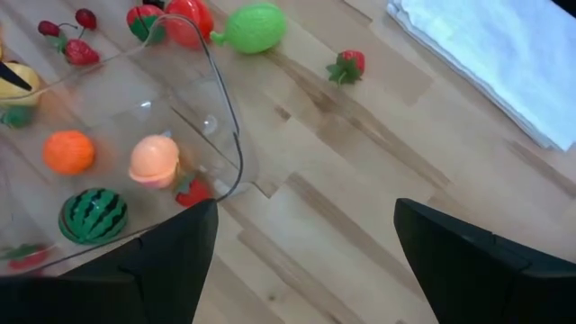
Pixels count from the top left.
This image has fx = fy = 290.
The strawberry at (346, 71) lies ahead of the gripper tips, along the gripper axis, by 22.8 cm.
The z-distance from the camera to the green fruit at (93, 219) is 29.3 cm.
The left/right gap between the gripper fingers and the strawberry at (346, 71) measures 5.3 cm right.
